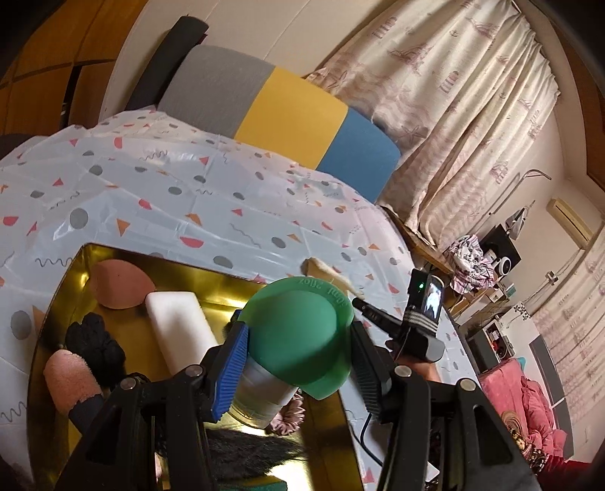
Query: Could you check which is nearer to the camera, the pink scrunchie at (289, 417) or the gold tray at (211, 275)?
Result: The pink scrunchie.
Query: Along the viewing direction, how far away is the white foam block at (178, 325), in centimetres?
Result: 19.5 centimetres.
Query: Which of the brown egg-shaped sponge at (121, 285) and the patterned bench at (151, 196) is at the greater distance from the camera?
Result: The patterned bench.
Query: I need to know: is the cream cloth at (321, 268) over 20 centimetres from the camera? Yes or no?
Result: Yes.
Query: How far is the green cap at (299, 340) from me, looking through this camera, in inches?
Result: 4.0 inches.
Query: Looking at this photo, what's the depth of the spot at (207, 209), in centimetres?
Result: 38.8 centimetres.
